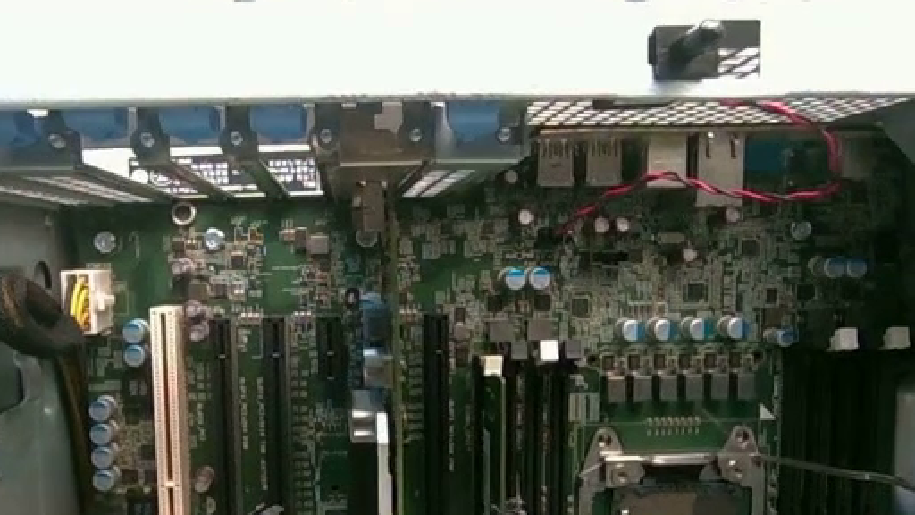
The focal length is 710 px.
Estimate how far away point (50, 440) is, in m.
0.26
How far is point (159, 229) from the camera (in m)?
0.27
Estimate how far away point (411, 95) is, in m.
0.12
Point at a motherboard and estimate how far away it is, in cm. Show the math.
Position in the image: (544, 358)
Edges: (95, 487), (781, 401)
Apparent span = √((781 − 95)² + (487 − 401)²) = 691 px
Real span ≈ 27.3 cm
Distance = focal length × real span / apparent span = 710 × 27.3 / 691 = 28.1 cm
